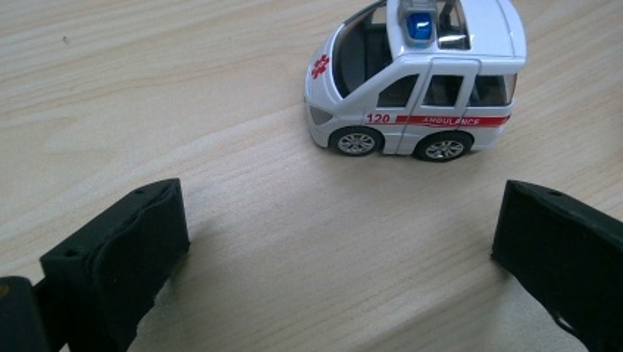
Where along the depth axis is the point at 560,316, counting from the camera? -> That's 2.7in.
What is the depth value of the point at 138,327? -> About 3.5in from the camera.
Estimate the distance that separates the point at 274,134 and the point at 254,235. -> The distance is about 1.5in.
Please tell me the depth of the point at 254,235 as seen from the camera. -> The depth is 3.9in.
